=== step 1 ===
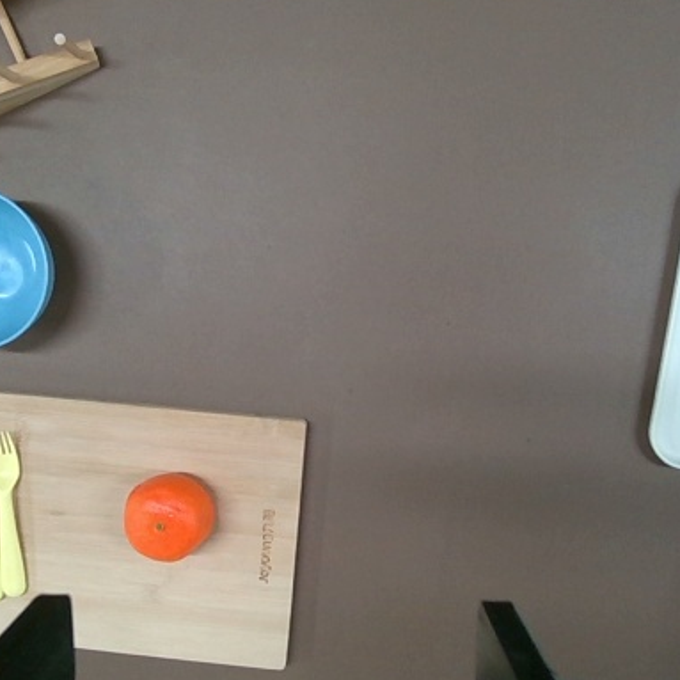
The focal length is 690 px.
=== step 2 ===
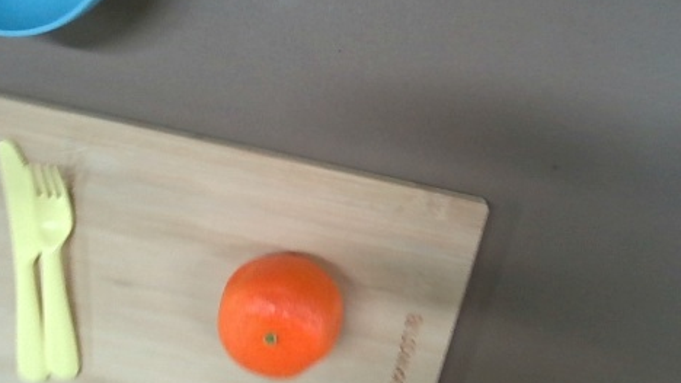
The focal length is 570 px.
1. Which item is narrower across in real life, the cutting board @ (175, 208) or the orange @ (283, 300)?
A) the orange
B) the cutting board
A
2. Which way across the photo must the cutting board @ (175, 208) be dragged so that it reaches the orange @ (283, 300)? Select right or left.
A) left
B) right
B
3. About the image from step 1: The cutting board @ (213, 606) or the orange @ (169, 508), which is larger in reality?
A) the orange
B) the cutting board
B
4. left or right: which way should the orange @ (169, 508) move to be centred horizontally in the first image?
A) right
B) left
A
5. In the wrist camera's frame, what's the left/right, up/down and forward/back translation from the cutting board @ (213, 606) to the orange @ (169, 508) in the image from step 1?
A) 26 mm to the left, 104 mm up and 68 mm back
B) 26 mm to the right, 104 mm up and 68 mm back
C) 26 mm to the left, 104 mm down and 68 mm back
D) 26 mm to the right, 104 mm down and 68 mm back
A
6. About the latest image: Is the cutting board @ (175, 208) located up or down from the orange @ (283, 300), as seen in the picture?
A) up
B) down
A
